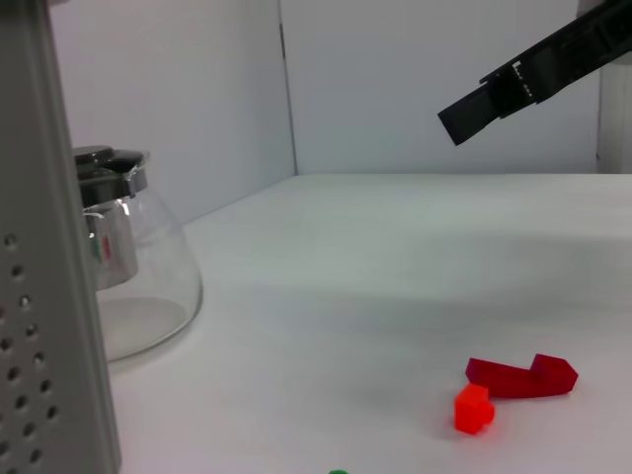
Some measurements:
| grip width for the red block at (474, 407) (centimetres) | 1.8 |
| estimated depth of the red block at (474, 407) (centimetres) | 26.3 |
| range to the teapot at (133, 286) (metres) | 0.364 |
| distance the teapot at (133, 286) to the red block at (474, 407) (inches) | 8.2 |
